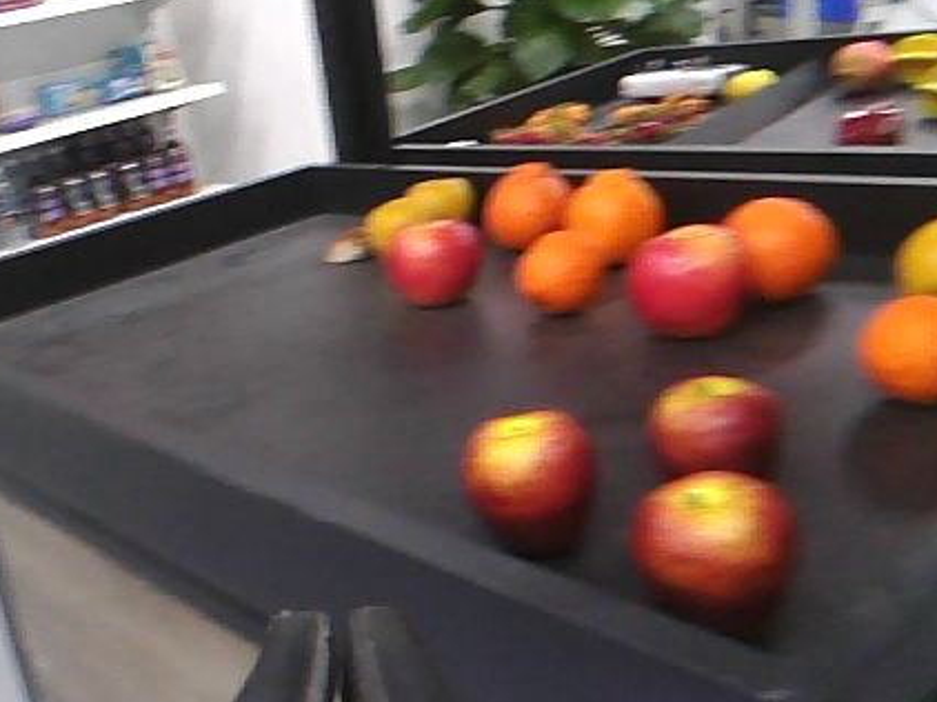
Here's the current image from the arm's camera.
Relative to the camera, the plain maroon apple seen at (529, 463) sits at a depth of 60.8 centimetres.
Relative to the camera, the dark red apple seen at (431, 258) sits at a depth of 108.7 centimetres.
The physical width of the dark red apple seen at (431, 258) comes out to 9.9 centimetres.
